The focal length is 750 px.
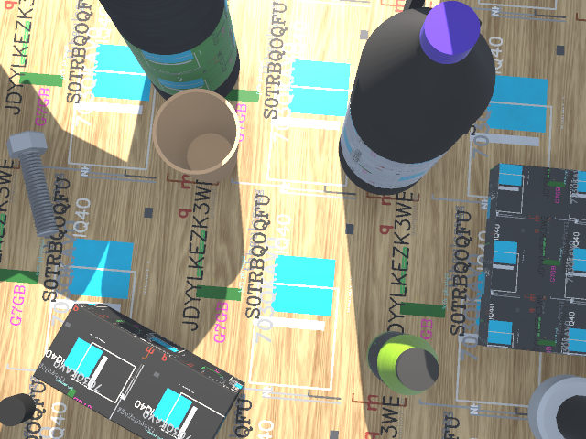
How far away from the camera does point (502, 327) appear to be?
656 millimetres

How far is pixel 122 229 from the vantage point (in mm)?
704

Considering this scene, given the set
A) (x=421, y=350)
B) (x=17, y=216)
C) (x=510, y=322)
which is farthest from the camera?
(x=17, y=216)

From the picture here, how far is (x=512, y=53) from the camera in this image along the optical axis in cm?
72.3

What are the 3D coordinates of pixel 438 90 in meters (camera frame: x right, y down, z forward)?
(0.085, -0.076, 0.439)

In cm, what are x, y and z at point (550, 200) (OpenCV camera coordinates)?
(23.0, -1.7, 66.9)

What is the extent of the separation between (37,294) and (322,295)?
10.41 inches

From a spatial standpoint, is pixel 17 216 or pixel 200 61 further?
pixel 17 216

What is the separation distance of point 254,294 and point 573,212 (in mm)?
297

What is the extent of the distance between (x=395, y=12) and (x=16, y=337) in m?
0.47

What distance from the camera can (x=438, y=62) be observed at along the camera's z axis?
41.7cm

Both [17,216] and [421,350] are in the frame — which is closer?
[421,350]

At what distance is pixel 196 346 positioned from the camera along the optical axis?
0.69m

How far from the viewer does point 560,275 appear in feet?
2.17

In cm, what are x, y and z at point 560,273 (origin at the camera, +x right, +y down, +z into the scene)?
(23.6, 4.7, 66.2)

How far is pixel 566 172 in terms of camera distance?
672 mm

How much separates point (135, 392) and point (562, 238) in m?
0.39

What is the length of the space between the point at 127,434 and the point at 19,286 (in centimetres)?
17.0

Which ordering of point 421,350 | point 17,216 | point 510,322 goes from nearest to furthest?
point 421,350, point 510,322, point 17,216

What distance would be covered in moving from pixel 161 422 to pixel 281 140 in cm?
28.1

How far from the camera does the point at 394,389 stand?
580 mm

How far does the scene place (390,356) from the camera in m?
0.57

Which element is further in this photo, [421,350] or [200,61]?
[200,61]
